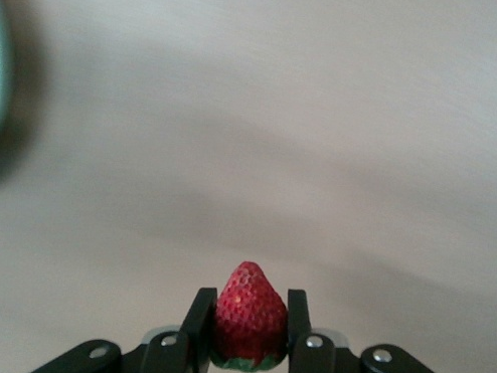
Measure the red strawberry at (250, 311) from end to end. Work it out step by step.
Real size ≈ 3.7 cm
Opposite edges: (248, 369), (253, 263)
Size in pixels = √((253 - 248)² + (369 - 263)²) = 106 px
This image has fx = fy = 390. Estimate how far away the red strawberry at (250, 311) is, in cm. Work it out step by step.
Distance = focal length · real size / size in pixels = 390 · 3.7 / 106 = 13.6 cm
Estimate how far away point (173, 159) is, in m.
0.238
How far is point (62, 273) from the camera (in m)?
0.272
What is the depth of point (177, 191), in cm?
24.2
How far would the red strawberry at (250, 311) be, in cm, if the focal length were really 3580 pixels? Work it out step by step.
Distance = focal length · real size / size in pixels = 3580 · 3.7 / 106 = 125.0 cm
